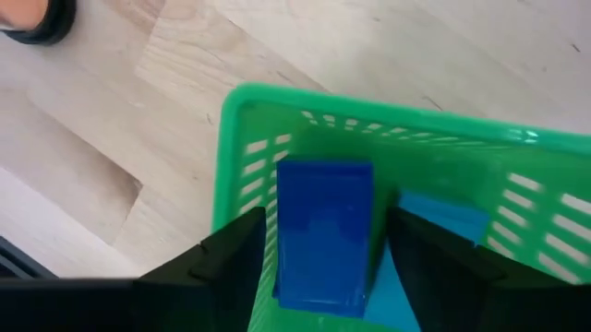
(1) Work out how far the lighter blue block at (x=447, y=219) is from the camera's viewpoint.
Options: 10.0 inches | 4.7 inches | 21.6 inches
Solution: 4.7 inches
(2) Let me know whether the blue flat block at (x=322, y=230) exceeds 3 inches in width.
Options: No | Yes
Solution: No
